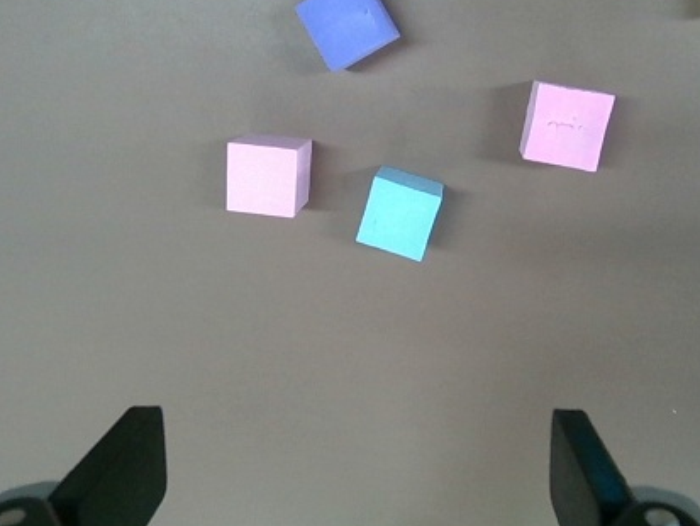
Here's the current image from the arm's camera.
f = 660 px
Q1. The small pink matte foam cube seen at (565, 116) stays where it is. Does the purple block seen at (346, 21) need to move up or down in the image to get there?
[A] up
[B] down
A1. B

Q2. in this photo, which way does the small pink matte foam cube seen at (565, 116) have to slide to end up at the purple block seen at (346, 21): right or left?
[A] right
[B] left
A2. B

